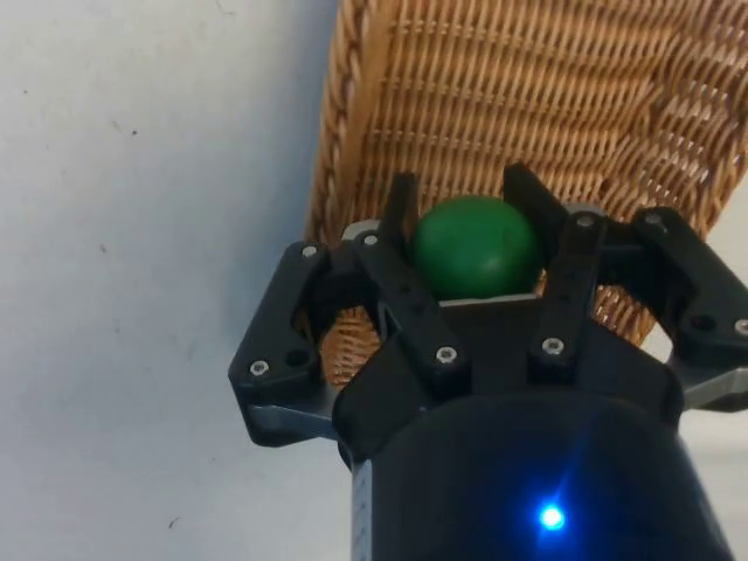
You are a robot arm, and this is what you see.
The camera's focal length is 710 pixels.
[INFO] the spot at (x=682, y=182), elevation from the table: 4.2 centimeters
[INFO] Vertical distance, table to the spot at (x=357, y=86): 6.5 centimeters
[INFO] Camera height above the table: 30.9 centimeters
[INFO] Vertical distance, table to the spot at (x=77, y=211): 0.0 centimeters
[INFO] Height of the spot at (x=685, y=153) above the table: 3.5 centimeters
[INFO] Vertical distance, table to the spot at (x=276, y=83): 0.0 centimeters
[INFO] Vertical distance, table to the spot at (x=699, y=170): 4.5 centimeters
